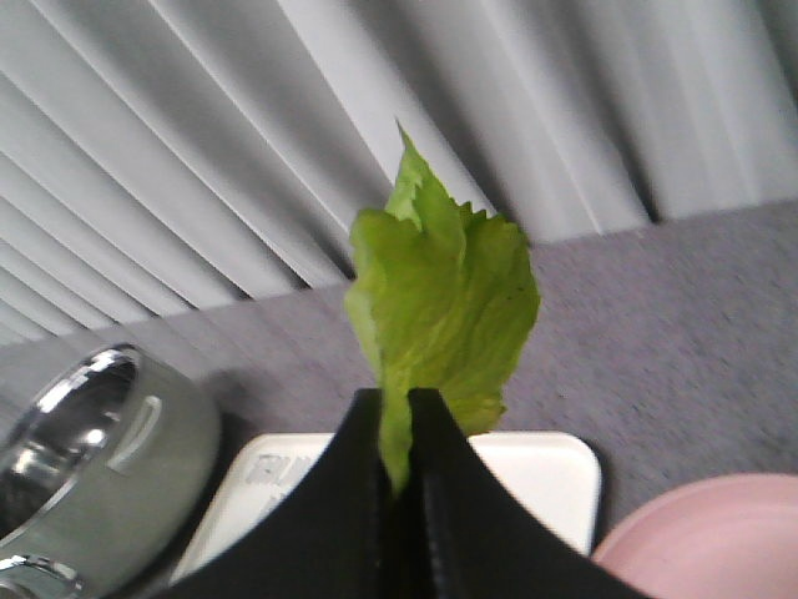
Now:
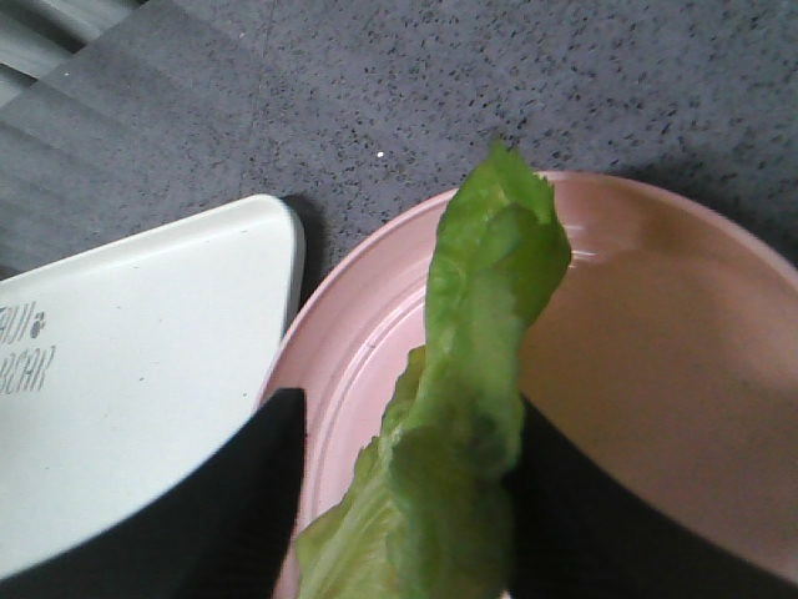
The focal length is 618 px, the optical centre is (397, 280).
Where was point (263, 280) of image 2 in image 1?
[564, 495]
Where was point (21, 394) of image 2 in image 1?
hidden
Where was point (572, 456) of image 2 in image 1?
on the gripper
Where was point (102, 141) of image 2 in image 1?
hidden
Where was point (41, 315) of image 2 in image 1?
hidden
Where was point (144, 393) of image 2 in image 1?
hidden
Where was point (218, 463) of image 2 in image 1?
on the gripper
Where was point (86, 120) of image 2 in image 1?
hidden
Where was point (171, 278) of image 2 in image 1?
hidden
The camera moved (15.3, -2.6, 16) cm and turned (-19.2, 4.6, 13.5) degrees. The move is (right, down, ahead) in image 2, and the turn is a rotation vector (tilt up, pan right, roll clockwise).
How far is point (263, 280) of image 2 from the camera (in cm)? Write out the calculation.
Same point in image 1: (564, 495)
Lens distortion: small
Without the rotation = (564, 495) rotated by (19.2, -4.6, -13.5) degrees = (524, 244)
Shift in x = 524 − 263 = 261 px
Pixels from centre = 524 − 397 = 127 px
Depth = (focal length × move right − pixels from centre × move ahead) / shift = (618 × 15.3 − 127 × 16) / 261 = (9455.4 − 2032) / 261 = 7423.4 / 261 = 28.4 cm
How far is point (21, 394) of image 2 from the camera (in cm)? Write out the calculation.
Same point in image 1: hidden, so can't triangulate
Estimated depth ≈ 41.3 cm
